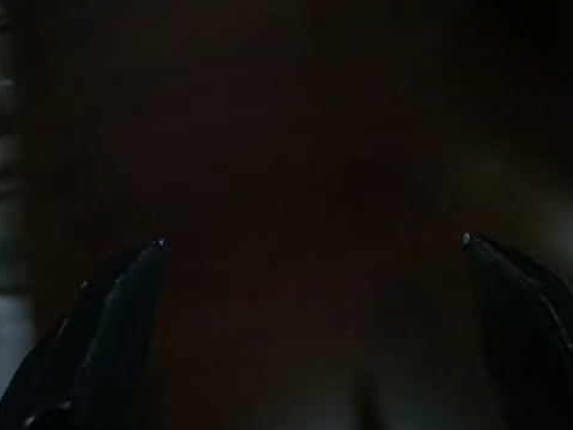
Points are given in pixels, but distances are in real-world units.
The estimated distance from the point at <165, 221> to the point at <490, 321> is 15cm.
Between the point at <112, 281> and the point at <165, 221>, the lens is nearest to the point at <112, 281>.
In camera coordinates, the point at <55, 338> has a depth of 8cm.
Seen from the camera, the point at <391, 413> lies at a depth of 17cm.
